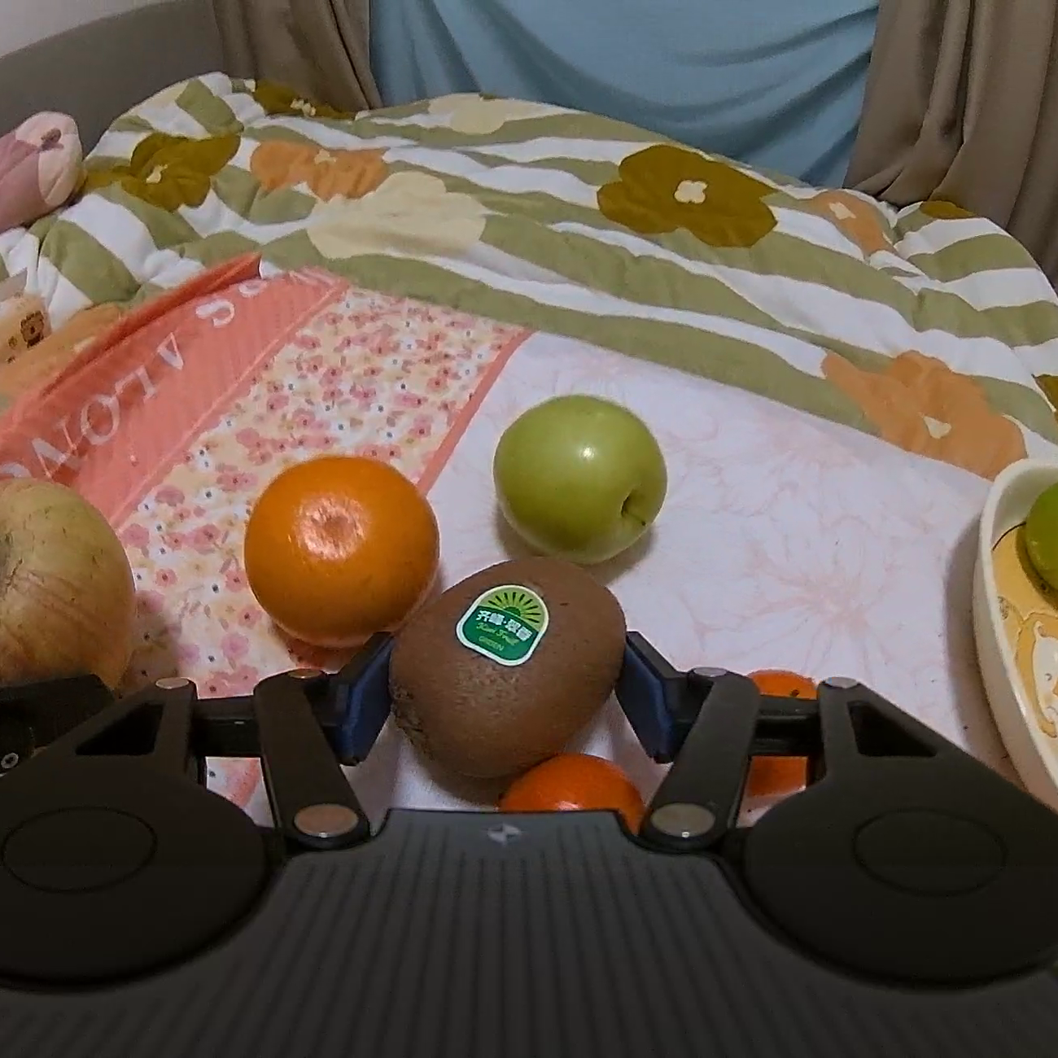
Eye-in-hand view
Getting the green apple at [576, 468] to the orange at [341, 538] means moving it which way on screen, right or left? left
Hey, can you tell me whether the green apple is closer to the camera or farther from it than the brown kiwi? farther
Take the green apple as the reference point: in the frame, is the brown kiwi up or down from it? down
Which direction in the image, down or up, should the brown kiwi be moved toward the orange at [341, 538]? up
If the gripper fingers can only open to 82 mm, is the orange at [341, 538] narrow enough to fit between them? Yes or no? yes
Does the brown kiwi have a width below 100 mm? Yes or no? yes
Is the green apple narrow enough to fit between gripper fingers that open to 30 mm? Yes or no? no
